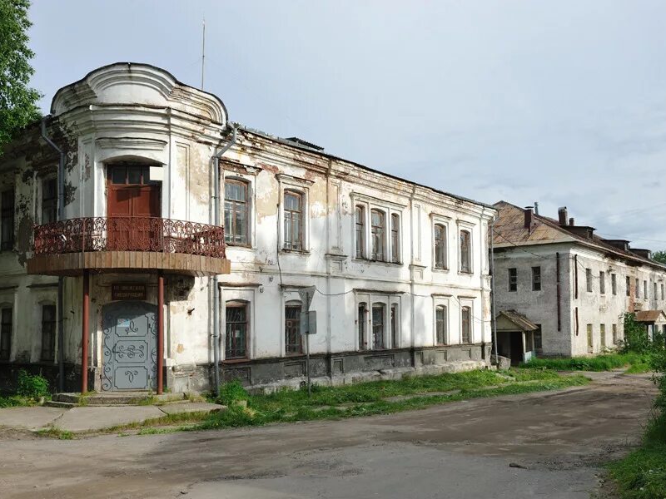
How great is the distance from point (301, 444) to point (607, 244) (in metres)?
38.5

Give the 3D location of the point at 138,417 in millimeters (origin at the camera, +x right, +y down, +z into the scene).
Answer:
(-3930, 3407, 13290)

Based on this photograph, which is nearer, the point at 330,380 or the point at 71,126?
the point at 71,126

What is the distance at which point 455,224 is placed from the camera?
2767 centimetres

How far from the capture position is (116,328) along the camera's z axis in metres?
15.7

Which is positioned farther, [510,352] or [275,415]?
[510,352]

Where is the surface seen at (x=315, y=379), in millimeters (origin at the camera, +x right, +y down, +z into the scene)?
(-510, 3875, 19666)

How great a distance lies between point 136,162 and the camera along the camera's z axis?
16.1 m

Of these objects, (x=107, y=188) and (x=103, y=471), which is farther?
(x=107, y=188)

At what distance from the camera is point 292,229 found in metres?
19.7

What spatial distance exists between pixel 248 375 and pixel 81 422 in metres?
5.39

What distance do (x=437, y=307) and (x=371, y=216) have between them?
5.23 metres

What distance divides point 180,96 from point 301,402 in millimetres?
8247

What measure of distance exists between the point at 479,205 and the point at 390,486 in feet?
73.9

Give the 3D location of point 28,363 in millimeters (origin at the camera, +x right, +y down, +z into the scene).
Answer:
(-8038, 3002, 17310)

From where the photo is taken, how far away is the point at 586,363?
104 feet

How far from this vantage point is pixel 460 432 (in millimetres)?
12497

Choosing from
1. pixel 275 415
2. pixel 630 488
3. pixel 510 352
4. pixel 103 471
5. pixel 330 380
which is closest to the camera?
pixel 630 488

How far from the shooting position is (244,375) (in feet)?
57.4

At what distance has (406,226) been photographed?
80.6 feet

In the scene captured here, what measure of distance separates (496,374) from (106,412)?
55.4ft

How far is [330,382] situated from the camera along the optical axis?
788 inches

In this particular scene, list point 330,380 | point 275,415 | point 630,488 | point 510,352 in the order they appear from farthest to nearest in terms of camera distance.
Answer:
point 510,352 > point 330,380 > point 275,415 > point 630,488
